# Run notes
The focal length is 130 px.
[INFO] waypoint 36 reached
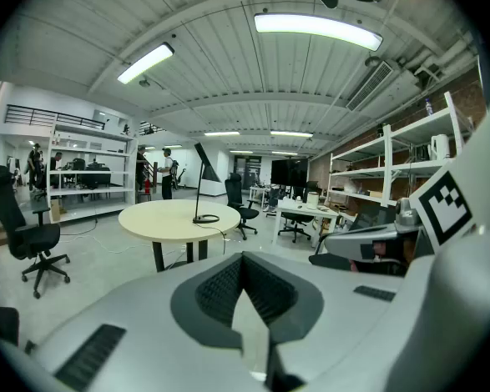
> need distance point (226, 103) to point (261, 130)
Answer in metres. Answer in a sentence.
A straight line from point (226, 103) to point (261, 130) would be 2.22 metres long.
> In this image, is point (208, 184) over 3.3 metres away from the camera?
Yes
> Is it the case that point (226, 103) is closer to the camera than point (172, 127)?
Yes
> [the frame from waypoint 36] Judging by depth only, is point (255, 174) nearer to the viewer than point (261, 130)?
No
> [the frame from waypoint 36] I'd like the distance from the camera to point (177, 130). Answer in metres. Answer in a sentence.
Along the camera's viewing axis, point (177, 130) is 4.26 metres out.
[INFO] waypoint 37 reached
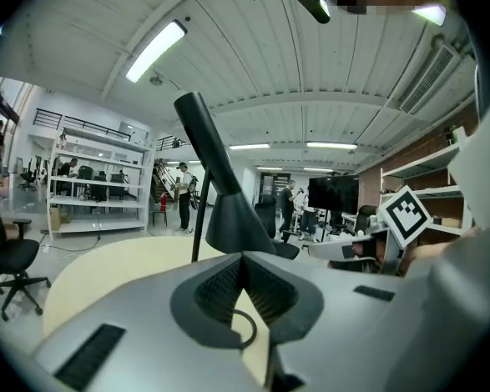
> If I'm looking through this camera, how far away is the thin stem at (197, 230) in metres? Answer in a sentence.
The estimated depth of the thin stem at (197, 230) from the camera is 0.19 metres.
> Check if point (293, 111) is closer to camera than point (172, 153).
Yes
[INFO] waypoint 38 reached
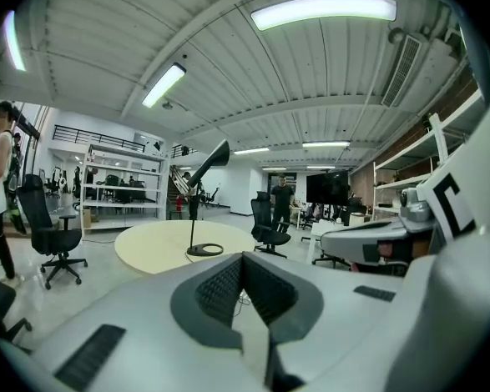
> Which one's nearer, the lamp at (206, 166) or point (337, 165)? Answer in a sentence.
Between the lamp at (206, 166) and point (337, 165), the one that comes first in depth is the lamp at (206, 166).
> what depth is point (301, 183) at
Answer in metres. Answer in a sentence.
In camera coordinates, point (301, 183) has a depth of 5.22 metres.
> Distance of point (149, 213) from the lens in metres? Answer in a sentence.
The depth of point (149, 213) is 3.64 metres.
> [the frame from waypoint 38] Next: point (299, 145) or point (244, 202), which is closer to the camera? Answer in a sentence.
Weighing point (299, 145) against point (244, 202) for camera distance, the nearer is point (299, 145).
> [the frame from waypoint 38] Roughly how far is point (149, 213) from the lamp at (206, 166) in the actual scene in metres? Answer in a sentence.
Taking depth into account, point (149, 213) and the lamp at (206, 166) are 4.30 metres apart.
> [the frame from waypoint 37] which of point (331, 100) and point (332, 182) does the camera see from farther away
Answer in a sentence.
Of point (331, 100) and point (332, 182), the more distant from the viewpoint is point (332, 182).
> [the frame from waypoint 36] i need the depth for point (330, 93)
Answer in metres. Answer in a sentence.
Relative to the camera, point (330, 93) sits at a depth of 1.80 metres.
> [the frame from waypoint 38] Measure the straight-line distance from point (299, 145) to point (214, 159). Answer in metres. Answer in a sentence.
The distance separating point (299, 145) and point (214, 159) is roughly 4.17 metres.
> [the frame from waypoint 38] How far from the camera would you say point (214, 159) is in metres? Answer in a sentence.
Looking through the camera, point (214, 159) is about 0.66 metres away.
